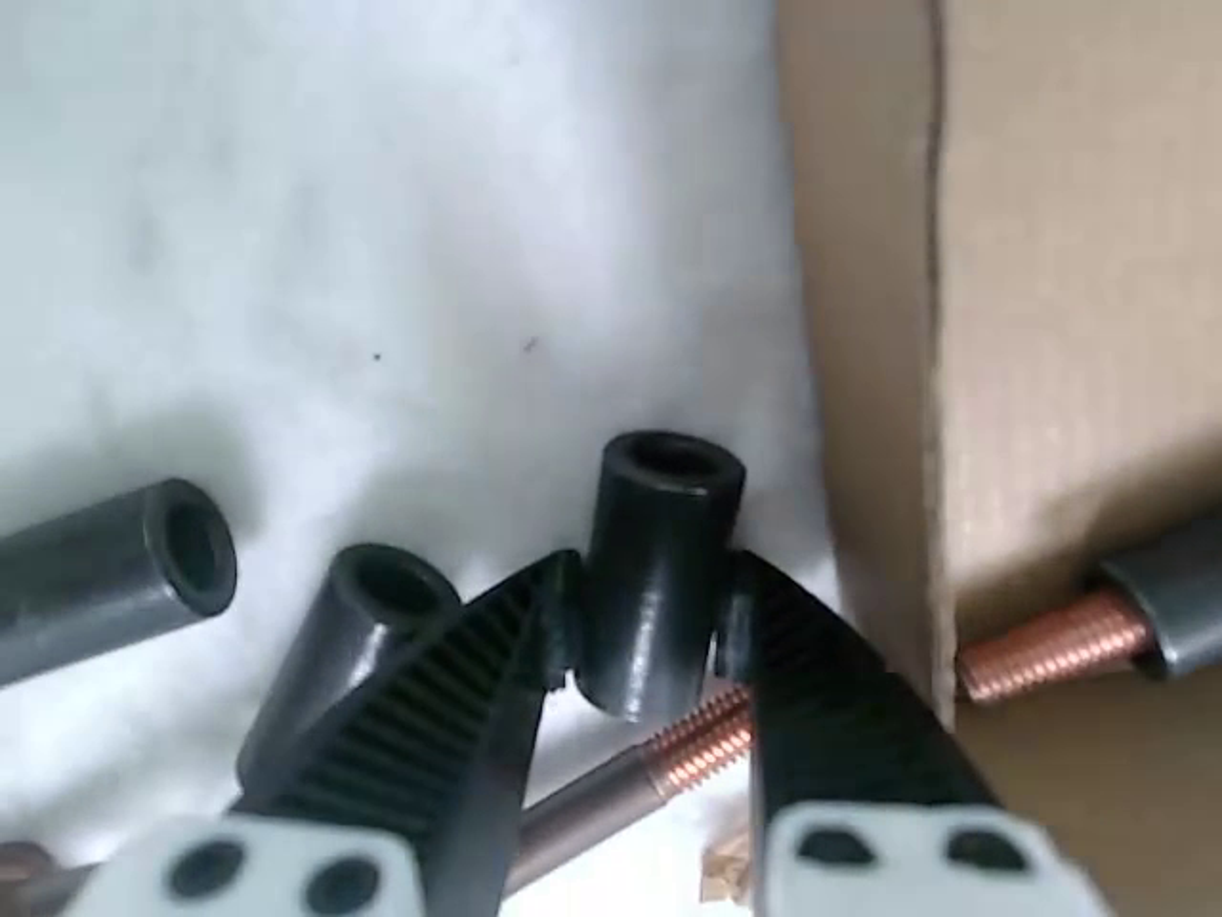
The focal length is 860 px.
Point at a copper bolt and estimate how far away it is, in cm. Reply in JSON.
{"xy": [692, 738], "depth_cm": 13.7}
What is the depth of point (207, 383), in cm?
11.5
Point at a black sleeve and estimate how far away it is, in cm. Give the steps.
Pixel: (653, 554)
Endpoints: (630, 721), (679, 435)
Size in pixels = √((679 - 630)² + (721 - 435)²) = 290 px
Actual size ≈ 4.2 cm
Distance = focal length · actual size / size in pixels = 860 · 4.2 / 290 = 12.5 cm
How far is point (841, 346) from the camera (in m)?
0.11
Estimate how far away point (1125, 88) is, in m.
0.11
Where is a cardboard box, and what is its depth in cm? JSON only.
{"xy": [863, 365], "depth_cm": 10.3}
